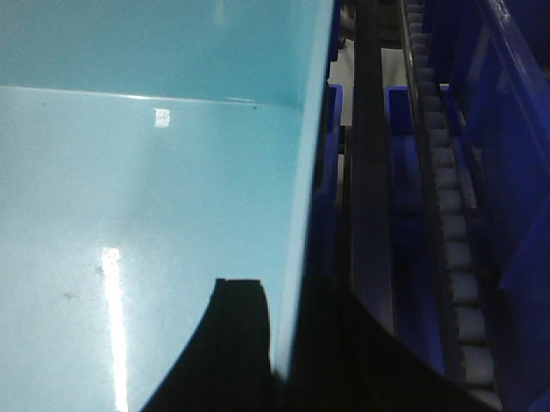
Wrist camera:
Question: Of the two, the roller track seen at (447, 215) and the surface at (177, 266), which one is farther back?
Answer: The roller track seen at (447, 215)

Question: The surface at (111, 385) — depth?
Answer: 182 mm

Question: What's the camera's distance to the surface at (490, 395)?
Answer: 326 mm

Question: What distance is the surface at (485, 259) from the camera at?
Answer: 406 mm

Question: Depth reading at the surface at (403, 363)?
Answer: 74 mm

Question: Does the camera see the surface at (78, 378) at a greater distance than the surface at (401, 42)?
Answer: No

